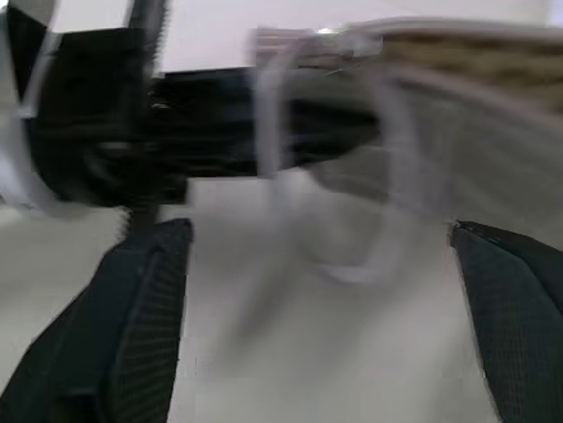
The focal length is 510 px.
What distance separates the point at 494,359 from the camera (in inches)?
3.33

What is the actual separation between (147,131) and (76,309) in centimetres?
9.3

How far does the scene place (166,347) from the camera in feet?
0.25

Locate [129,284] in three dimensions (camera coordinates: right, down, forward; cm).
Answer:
(-2.1, 1.0, 7.0)

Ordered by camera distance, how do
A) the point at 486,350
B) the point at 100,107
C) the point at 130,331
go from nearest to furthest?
the point at 130,331, the point at 486,350, the point at 100,107

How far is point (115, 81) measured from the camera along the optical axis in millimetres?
147

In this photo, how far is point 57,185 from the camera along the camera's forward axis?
0.513 feet

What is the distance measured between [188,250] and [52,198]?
86mm

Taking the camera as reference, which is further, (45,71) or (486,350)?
(45,71)

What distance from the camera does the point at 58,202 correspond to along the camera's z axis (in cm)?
16.5

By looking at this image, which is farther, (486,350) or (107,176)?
(107,176)

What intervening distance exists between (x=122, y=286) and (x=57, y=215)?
11.4 cm

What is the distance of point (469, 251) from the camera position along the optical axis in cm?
9.7

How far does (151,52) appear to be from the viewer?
0.16 m

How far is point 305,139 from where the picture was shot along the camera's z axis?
6.11 inches

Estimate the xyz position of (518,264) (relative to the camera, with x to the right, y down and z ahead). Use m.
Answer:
(0.035, 0.008, 0.077)

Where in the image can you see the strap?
(334,187)
